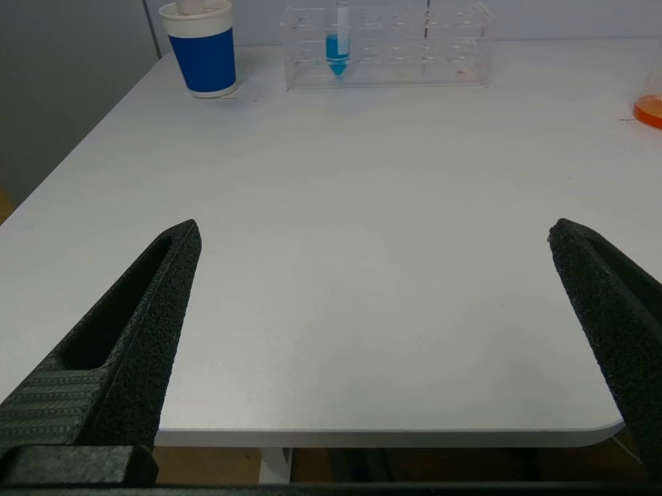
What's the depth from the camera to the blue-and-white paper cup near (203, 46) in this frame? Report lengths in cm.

48.4 cm

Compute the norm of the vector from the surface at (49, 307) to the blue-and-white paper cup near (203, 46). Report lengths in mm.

327 mm

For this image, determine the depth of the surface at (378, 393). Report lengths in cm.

22.7 cm

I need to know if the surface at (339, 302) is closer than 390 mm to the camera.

Yes

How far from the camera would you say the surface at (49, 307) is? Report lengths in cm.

28.7 cm

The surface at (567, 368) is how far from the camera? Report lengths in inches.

9.1 in

